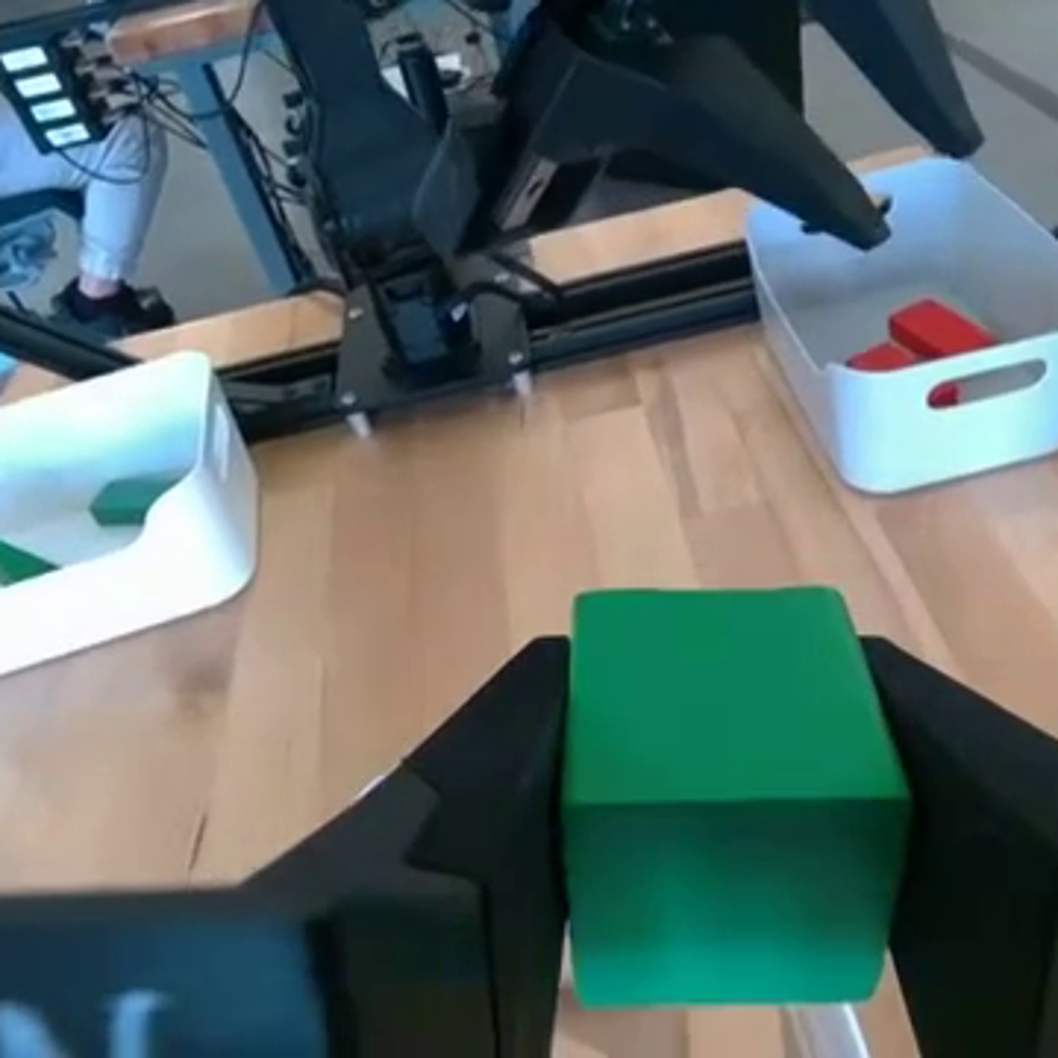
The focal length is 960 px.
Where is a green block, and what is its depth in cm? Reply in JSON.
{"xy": [739, 780], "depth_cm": 8.2}
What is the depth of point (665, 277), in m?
0.657
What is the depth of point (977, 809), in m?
0.073
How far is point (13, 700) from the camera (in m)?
0.490
